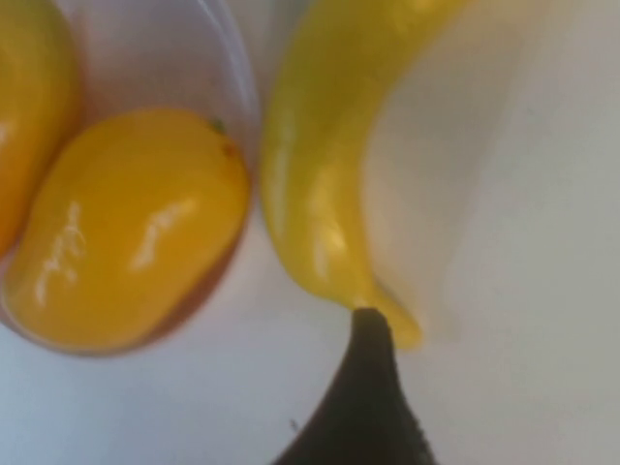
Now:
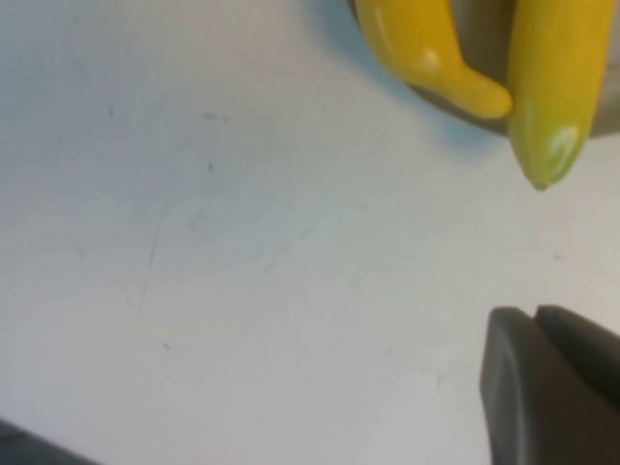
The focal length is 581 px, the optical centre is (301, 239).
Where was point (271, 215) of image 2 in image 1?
out of view
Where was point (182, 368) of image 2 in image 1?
out of view
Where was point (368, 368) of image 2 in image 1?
out of view
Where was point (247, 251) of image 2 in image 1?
out of view
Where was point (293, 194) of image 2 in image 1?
out of view
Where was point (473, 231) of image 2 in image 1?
out of view
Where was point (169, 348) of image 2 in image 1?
out of view
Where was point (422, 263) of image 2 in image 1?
out of view
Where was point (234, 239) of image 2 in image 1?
out of view
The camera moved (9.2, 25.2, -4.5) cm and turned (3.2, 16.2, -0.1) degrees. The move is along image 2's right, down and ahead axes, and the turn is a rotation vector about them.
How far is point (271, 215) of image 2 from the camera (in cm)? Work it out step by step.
In image 1: out of view, so can't triangulate
Depth by eye ≈ 28.5 cm
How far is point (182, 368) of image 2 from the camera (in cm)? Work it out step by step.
In image 1: out of view, so can't triangulate
Depth by eye ≈ 29.4 cm
